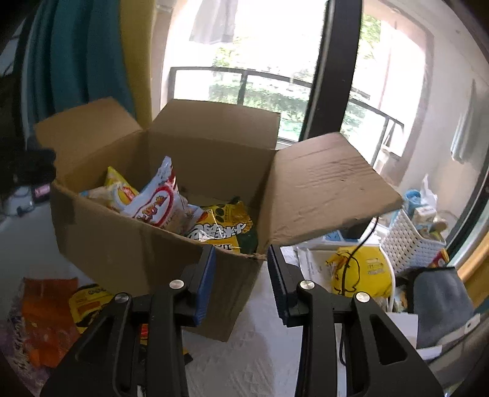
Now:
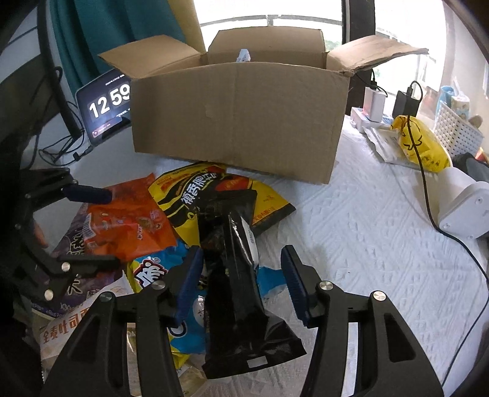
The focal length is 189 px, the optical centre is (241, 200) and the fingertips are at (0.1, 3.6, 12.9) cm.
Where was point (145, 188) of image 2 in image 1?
[67, 296]
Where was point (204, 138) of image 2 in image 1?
[109, 279]
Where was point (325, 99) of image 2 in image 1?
[227, 277]
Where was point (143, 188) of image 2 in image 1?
[66, 294]
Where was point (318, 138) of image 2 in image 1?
[219, 305]
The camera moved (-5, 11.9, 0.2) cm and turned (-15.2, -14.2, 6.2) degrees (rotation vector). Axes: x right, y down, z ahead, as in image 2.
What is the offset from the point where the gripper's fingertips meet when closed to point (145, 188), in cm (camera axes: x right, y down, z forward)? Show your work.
Match in image 1: (67, 296)
Lens distortion: too large to triangulate
Depth ≈ 22.3 cm
Right of the camera ≈ -12.5 cm
Down from the camera ≈ -1.5 cm
Offset = (right, down, depth) - fingertips = (-12.5, -1.5, 22.3) - (0.1, 3.6, 12.9) = (-12.6, -5.1, 9.4) cm
Between the fingers? no
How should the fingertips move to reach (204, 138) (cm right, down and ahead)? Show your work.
Match in image 1: (109, 279)
Lens distortion: too large to triangulate
Depth ≈ 19.8 cm
Right of the camera ≈ -4.0 cm
Down from the camera ≈ -6.8 cm
Offset = (right, down, depth) - fingertips = (-4.0, -6.8, 19.8) - (0.1, 3.6, 12.9) = (-4.1, -10.4, 6.9) cm
Between the fingers? no
